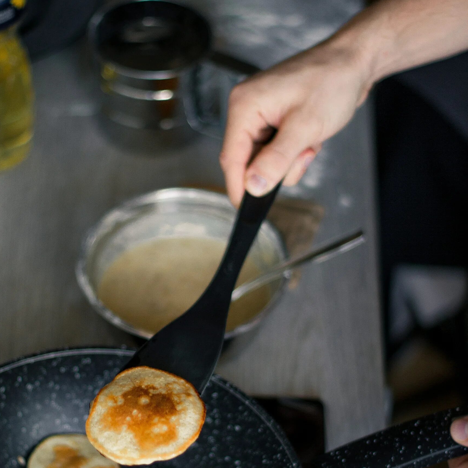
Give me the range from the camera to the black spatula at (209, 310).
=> About 88.2 centimeters.
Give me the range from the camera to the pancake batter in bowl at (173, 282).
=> About 99.8 centimeters.
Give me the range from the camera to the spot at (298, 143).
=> About 94.6 centimeters.
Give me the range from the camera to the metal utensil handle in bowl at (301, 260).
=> About 96.5 centimeters.
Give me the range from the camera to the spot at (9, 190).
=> About 111.5 centimeters.
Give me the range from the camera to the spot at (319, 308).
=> About 104.8 centimeters.
